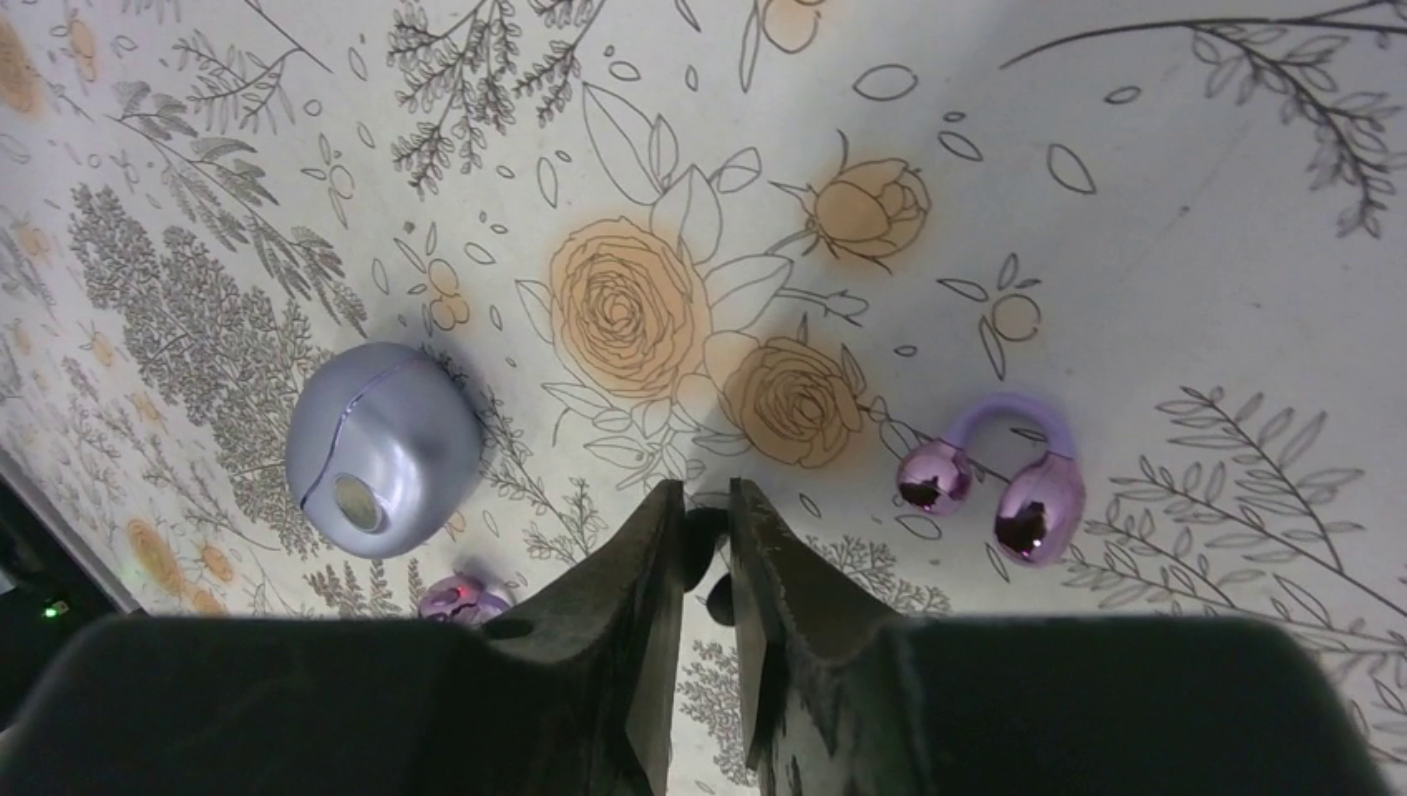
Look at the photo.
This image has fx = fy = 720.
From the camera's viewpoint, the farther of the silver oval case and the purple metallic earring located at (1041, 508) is the silver oval case.
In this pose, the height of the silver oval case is 2.8 centimetres.
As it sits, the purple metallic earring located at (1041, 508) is 1.6 centimetres tall.
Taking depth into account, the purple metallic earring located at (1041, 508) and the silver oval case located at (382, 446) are 13.9 centimetres apart.
